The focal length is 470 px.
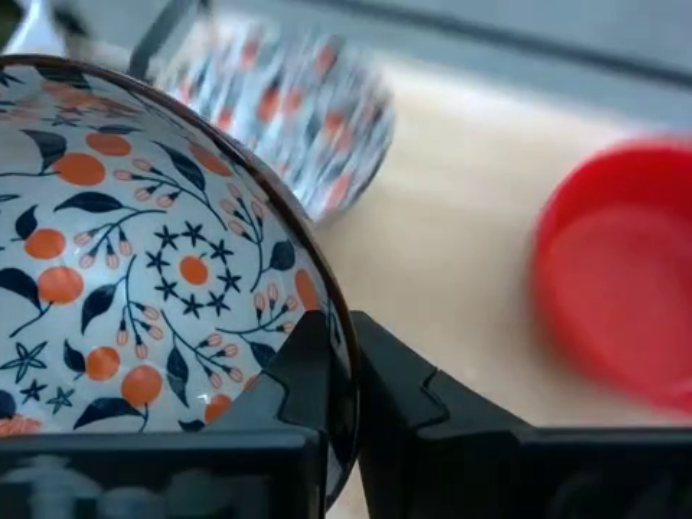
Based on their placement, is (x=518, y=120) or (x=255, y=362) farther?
(x=518, y=120)

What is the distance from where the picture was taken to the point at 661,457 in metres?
0.037

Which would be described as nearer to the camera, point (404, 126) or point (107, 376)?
point (107, 376)

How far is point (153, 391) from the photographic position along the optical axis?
0.475 ft

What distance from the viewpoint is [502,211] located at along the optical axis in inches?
10.64

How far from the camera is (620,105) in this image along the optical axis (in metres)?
1.545

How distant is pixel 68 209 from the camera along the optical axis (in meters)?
0.137

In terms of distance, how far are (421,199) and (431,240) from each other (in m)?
0.025

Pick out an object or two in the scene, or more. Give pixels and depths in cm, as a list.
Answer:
- floral mini bowl [101,260]: 14.3 cm

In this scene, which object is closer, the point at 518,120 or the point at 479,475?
the point at 479,475

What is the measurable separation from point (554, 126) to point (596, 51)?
1638mm

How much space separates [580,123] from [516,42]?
1581 millimetres

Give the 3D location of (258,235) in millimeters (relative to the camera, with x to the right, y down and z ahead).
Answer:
(-24, -6, 126)

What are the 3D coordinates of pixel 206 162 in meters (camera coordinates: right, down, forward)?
(-0.036, -0.025, 0.117)

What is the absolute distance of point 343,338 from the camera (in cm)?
9.2

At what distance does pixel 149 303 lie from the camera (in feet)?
0.476

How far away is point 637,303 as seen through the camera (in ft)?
0.794
